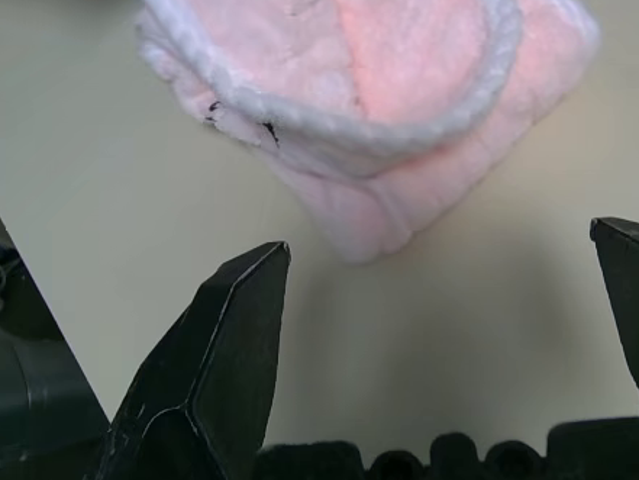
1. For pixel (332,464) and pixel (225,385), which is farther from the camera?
pixel (225,385)
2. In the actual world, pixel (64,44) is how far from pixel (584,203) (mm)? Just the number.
238
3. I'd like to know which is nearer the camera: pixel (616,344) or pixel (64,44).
pixel (616,344)
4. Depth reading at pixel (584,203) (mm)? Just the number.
183
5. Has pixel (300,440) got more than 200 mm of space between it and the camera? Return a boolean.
false
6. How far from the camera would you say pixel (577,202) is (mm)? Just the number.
184
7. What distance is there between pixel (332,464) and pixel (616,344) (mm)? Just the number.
128
